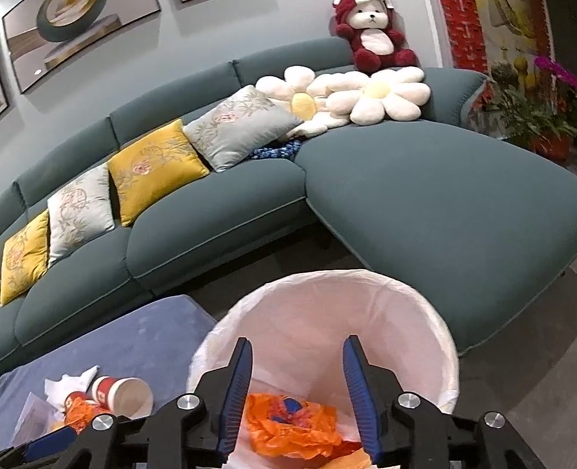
Guess how far pixel <345, 251> is from the lens. Measure in cm.
Answer:
120.6 cm
which one closer to camera, pixel <201, 144> or pixel <366, 221>?
Answer:
Pixel <366, 221>
What's the as-the-crow-flies distance from pixel <70, 187> to pixel <433, 348>, in cm?
Answer:
156.6 cm
How far does pixel <526, 339> sit from pixel <366, 221>, in cm?
Answer:
62.5 cm
the depth at pixel <433, 348>, in cm?
Answer:
23.5 cm
Which is nearest the camera out of pixel <70, 187> and pixel <316, 33>?
Answer:
Pixel <70, 187>
How far from pixel <316, 33> is pixel <345, 251>, in cm?
Answer:
138.5 cm
